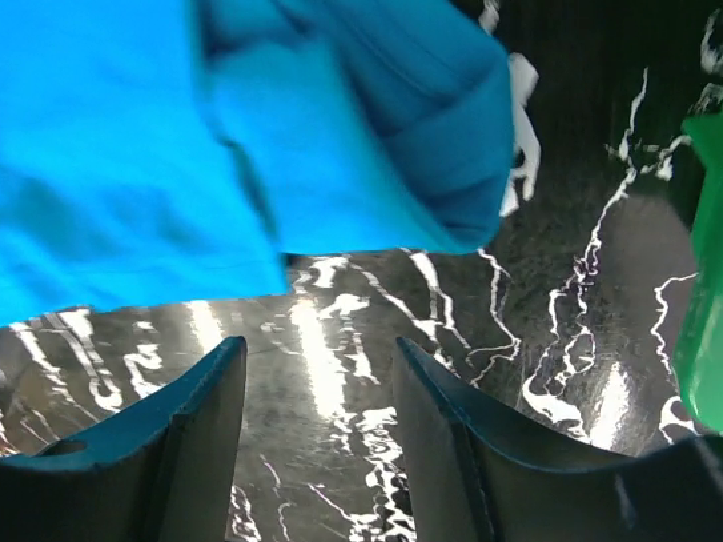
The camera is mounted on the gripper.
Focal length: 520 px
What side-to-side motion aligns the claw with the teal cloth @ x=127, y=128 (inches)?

2.4 inches left, approximately.

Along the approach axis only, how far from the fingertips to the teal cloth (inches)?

2.6 inches or so.

